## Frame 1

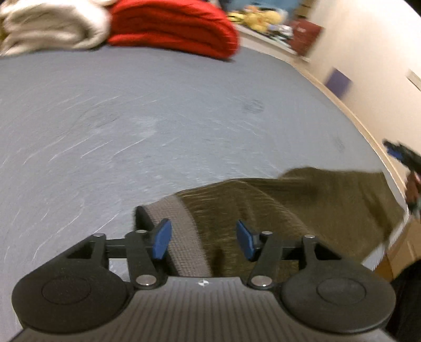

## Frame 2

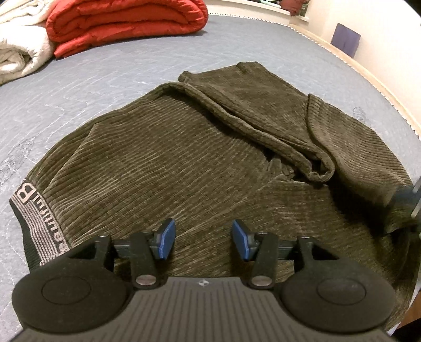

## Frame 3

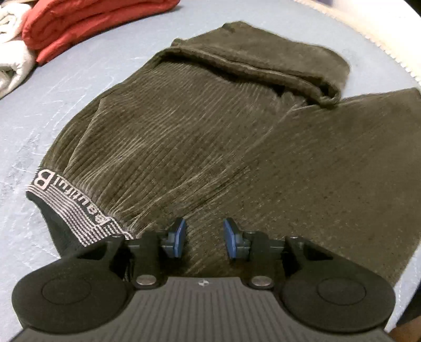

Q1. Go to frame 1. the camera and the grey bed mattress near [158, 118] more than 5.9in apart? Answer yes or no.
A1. yes

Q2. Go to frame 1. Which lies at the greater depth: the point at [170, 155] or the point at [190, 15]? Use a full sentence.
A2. When the point at [170, 155] and the point at [190, 15] are compared by camera distance, the farther is the point at [190, 15].

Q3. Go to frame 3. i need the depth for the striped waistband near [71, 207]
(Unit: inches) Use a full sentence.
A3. The striped waistband near [71, 207] has a depth from the camera of 5.9in.

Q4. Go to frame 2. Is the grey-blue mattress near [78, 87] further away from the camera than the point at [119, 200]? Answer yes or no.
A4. yes

